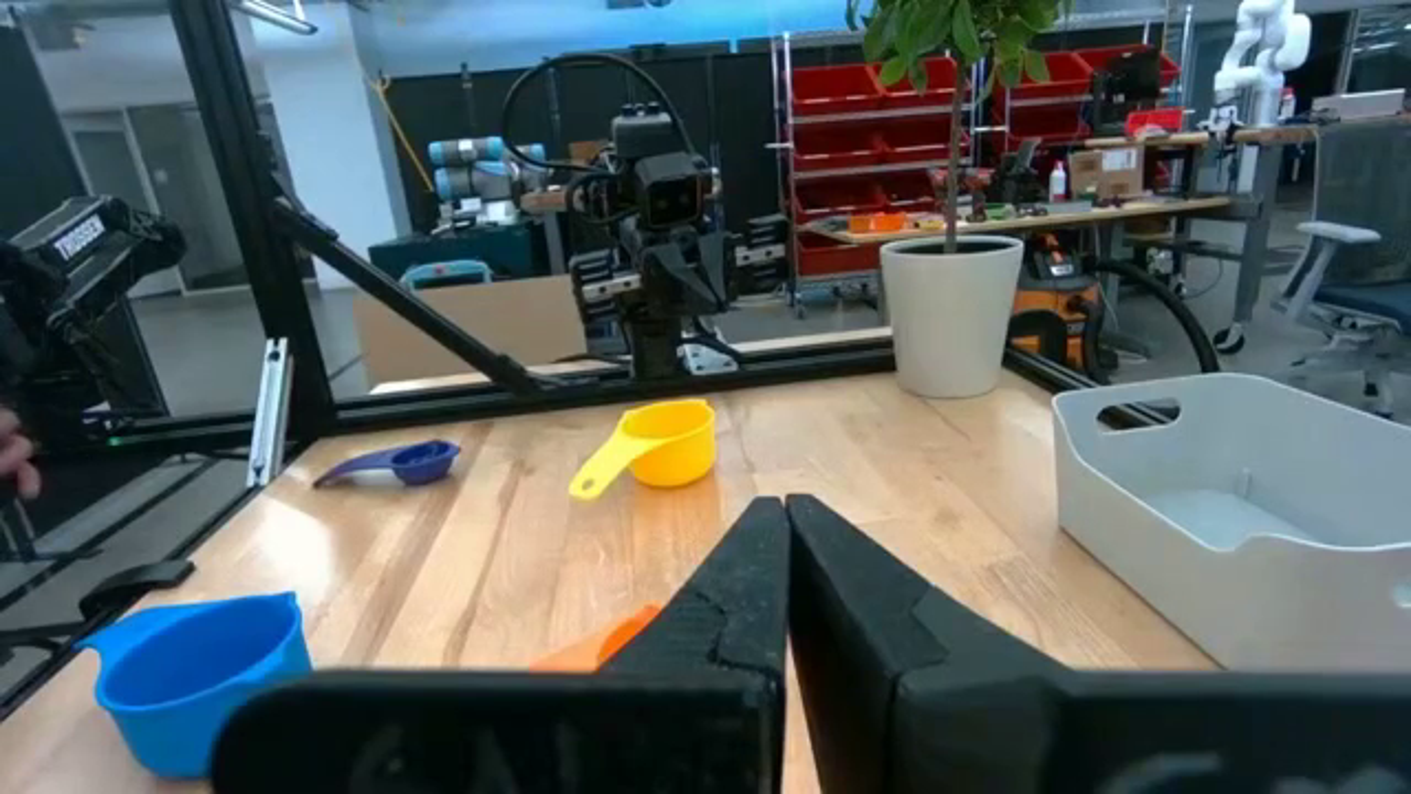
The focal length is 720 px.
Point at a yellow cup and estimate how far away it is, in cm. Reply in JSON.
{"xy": [684, 453], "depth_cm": 53.5}
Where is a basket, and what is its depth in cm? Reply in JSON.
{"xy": [1237, 506], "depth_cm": 44.7}
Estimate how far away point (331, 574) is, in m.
0.472
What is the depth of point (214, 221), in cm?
411.7
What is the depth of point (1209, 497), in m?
0.460
